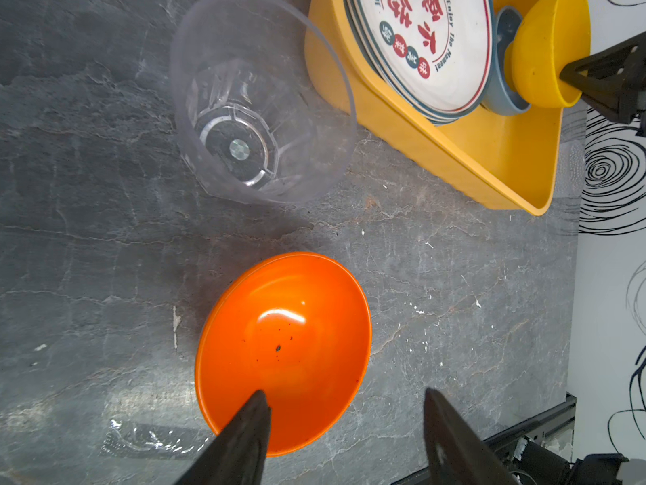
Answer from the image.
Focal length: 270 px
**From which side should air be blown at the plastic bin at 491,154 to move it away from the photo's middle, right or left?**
left

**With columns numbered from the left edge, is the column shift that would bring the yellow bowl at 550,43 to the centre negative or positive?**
negative

